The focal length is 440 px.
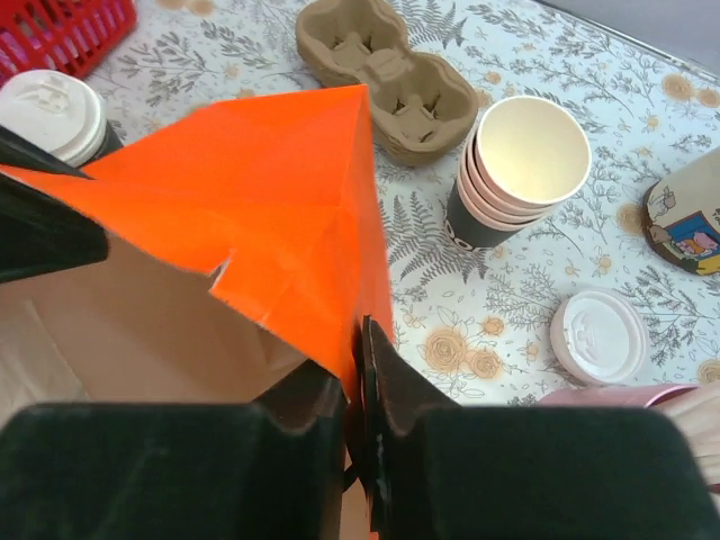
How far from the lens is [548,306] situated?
45.4cm

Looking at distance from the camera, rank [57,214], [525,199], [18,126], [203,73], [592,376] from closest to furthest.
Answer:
[57,214] < [525,199] < [18,126] < [592,376] < [203,73]

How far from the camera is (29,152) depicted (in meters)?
0.103

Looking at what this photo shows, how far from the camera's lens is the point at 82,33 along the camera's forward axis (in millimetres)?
459

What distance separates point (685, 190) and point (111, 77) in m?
0.621

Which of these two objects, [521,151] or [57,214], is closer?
[57,214]

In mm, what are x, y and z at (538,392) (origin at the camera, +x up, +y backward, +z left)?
(-114, -429, -173)

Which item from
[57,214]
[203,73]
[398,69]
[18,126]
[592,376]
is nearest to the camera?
[57,214]

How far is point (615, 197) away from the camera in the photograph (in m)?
0.495

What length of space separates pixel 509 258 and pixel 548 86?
234 mm

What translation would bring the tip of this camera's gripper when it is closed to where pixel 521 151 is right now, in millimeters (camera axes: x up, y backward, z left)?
(111, -177, -121)

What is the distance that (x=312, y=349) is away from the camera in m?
0.098

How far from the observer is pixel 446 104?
0.460 meters

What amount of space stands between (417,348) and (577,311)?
0.158m

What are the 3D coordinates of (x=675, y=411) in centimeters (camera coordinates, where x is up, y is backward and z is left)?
(-8.9, -28.7, -20.7)

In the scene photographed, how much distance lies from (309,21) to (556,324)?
39.9 cm

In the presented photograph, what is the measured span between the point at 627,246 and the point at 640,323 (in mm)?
94

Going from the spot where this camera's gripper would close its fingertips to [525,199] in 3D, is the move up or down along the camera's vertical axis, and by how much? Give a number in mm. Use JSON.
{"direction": "up", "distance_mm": 72}

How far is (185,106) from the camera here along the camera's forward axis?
49.6 cm

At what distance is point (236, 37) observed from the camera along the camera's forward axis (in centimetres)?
52.8

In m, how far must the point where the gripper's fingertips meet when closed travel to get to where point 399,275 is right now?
0.308

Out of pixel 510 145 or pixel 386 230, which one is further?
pixel 386 230

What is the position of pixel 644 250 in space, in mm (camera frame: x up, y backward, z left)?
(27, -478, -310)

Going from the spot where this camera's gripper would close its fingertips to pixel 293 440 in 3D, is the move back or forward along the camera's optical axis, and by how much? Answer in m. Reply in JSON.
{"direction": "back", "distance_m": 0.105}

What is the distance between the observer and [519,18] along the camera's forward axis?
0.562m

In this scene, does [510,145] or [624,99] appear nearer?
[510,145]

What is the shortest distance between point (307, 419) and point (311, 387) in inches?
0.75
